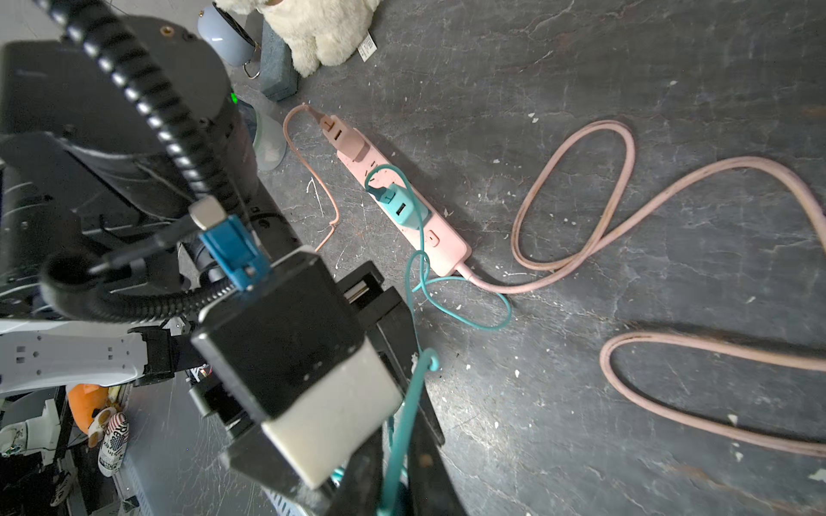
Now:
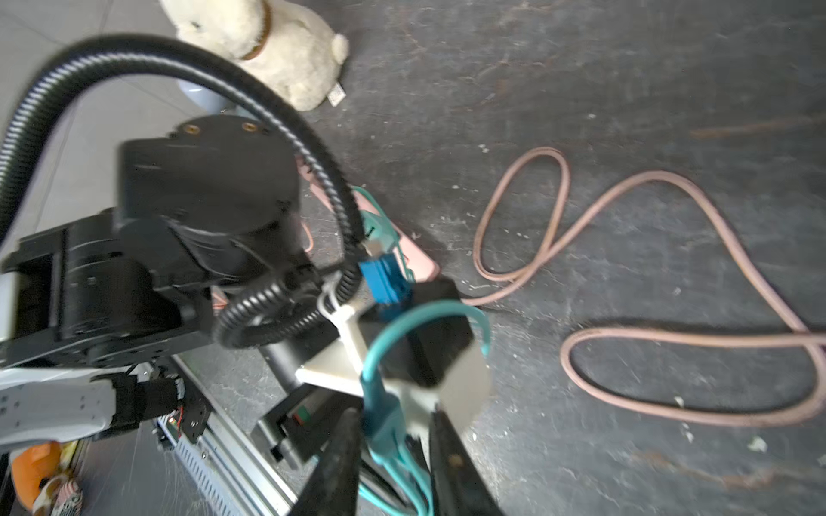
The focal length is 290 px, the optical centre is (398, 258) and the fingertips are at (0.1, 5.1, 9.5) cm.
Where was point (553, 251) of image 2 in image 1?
[604, 242]
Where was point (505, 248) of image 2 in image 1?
[548, 234]
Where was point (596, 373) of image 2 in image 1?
[638, 378]
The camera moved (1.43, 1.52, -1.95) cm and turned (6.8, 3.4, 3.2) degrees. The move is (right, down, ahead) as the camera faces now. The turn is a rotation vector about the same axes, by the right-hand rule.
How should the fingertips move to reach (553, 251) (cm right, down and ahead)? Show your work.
Same point in image 1: (604, 242)
Lens distortion: small
Corrected for the turn = (604, 242) rotated by (-6.8, -3.4, -3.2) degrees = (579, 266)
Disparity in x = 579 - 553 = 26 px
Pixels from centre = 579 - 398 = 181 px
Depth = (focal length × move right - pixels from centre × move ahead) / disparity = (290 × 1.43 - 181 × (-1.95)) / 26 = (414.7 - (-352.95)) / 26 = 767.65 / 26 = 29.5 cm
Right of the camera = (x - centre x) × depth / focal length = (553 - 398) × 29.5 / 290 = 15.8 cm
Down from the camera = (y - centre y) × depth / focal length = (251 - 258) × 29.5 / 290 = -0.7 cm
From the fingertips = (right, down, depth) - fingertips = (15.8, -0.7, 29.5) - (0.1, 5.1, 9.5) = (15.7, -5.8, 20.0) cm
Is that point where the fingertips would close? no
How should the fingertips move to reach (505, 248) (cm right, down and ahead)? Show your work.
Same point in image 1: (548, 234)
Lens distortion: small
Corrected for the turn = (548, 234) rotated by (-6.8, -3.4, -3.2) degrees = (526, 261)
Disparity in x = 526 - 505 = 21 px
Pixels from centre = 526 - 398 = 128 px
Depth = (focal length × move right - pixels from centre × move ahead) / disparity = (290 × 1.43 - 128 × (-1.95)) / 21 = (414.7 - (-249.6)) / 21 = 664.3 / 21 = 31.6 cm
Right of the camera = (x - centre x) × depth / focal length = (505 - 398) × 31.6 / 290 = 11.7 cm
Down from the camera = (y - centre y) × depth / focal length = (248 - 258) × 31.6 / 290 = -1.1 cm
From the fingertips = (right, down, depth) - fingertips = (11.7, -1.1, 31.6) - (0.1, 5.1, 9.5) = (11.6, -6.2, 22.1) cm
Is that point where the fingertips would close? no
